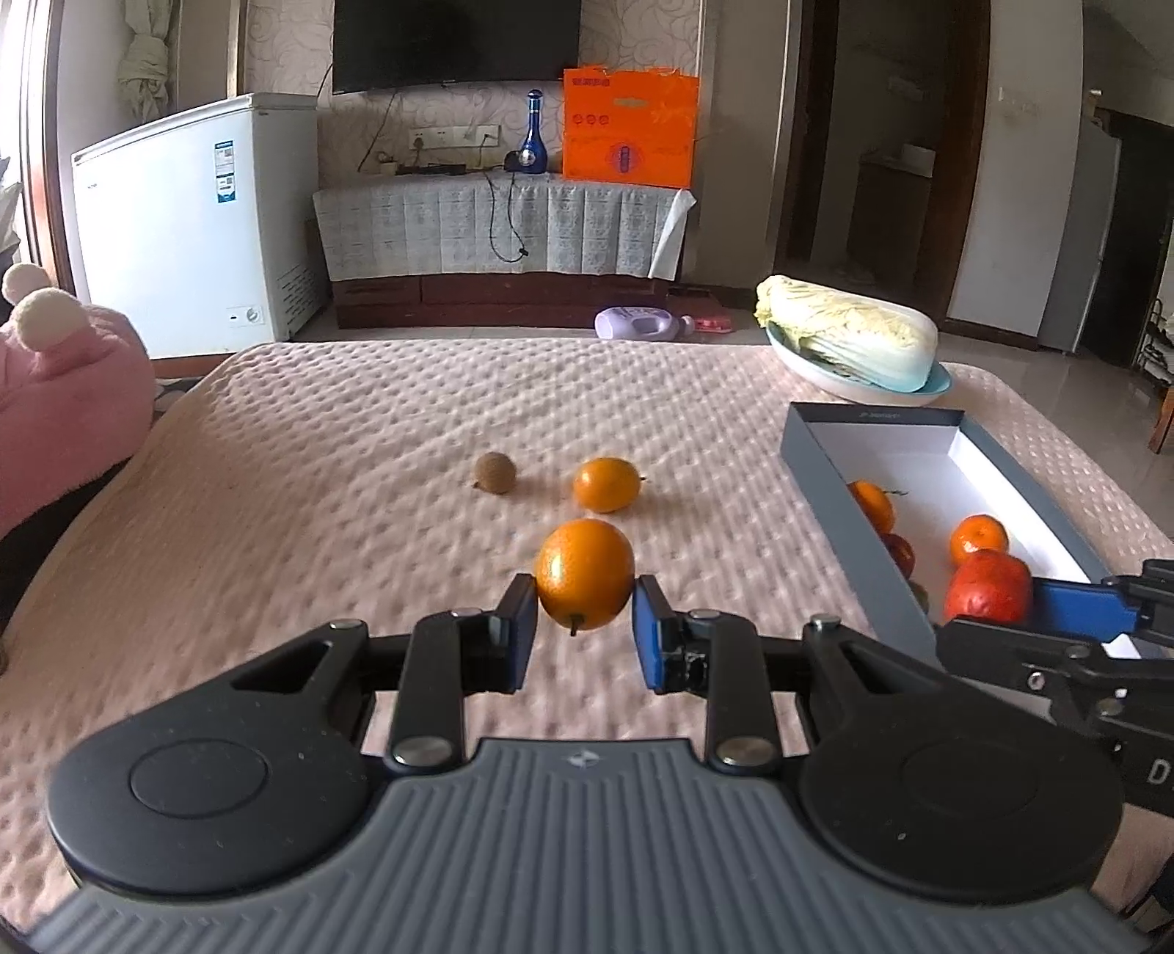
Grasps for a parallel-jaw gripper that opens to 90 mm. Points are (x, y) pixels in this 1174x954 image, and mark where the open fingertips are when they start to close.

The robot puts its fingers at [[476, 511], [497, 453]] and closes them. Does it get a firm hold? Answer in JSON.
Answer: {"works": true}

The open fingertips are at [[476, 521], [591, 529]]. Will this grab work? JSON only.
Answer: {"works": false, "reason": "misses"}

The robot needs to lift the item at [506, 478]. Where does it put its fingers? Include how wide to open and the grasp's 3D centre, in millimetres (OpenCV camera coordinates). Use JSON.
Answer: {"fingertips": [[445, 476], [547, 481]], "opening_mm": 64, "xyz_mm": [-56, 11, 336]}

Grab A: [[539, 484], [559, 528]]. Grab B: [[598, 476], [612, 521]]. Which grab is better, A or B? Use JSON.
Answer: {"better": "B", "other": "misses"}

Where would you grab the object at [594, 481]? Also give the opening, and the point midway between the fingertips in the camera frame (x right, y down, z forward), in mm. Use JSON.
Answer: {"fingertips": [[542, 504], [665, 491]], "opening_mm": 76, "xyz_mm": [11, 22, 324]}

